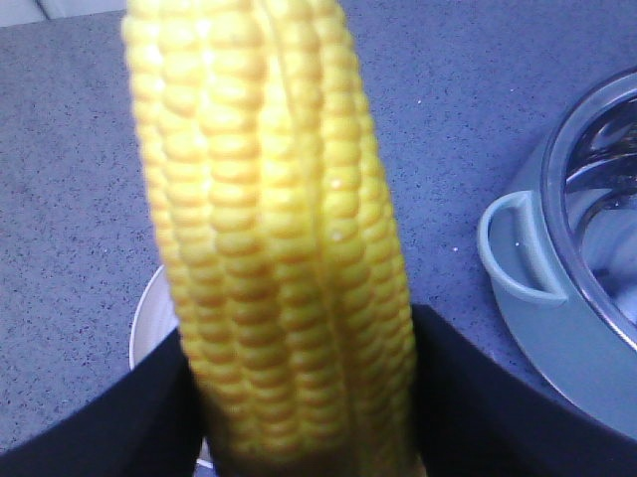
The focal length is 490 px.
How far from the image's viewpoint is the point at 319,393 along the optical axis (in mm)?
87

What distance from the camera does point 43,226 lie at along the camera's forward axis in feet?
1.528

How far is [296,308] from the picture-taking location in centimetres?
8.3

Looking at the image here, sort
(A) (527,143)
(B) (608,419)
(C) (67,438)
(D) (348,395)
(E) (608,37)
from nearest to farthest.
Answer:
(C) (67,438)
(D) (348,395)
(B) (608,419)
(A) (527,143)
(E) (608,37)

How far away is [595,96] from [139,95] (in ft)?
1.054

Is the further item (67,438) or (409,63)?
(409,63)

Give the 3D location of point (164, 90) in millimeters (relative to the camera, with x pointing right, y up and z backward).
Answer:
(-21, 20, -76)

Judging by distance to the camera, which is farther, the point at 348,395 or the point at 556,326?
the point at 556,326

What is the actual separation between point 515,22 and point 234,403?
1.835ft

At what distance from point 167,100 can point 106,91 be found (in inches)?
20.07

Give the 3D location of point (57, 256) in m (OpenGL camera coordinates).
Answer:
(-0.223, -0.033, -0.450)

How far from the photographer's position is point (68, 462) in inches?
2.46

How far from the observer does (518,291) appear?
285 millimetres

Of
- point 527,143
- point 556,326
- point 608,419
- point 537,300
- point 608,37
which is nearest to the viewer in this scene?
point 537,300

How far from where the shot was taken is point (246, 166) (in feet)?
0.253

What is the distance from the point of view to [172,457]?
0.082 metres

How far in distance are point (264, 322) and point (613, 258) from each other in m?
0.382

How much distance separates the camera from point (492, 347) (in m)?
0.382

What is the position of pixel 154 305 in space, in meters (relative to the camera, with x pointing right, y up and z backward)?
(-0.122, -0.070, -0.404)

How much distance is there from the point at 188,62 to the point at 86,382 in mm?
393

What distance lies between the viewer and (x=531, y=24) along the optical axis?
528mm

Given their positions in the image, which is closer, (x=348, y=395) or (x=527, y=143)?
(x=348, y=395)

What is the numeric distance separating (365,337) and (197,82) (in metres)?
0.052
